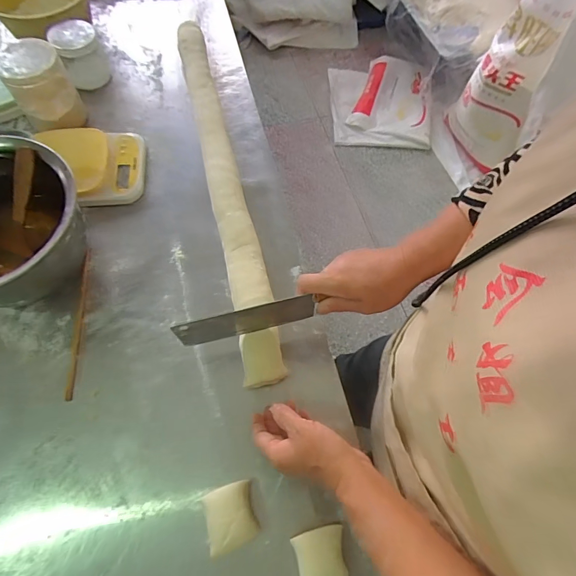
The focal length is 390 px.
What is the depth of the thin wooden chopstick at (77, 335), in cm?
57.0
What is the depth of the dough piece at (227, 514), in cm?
46.1
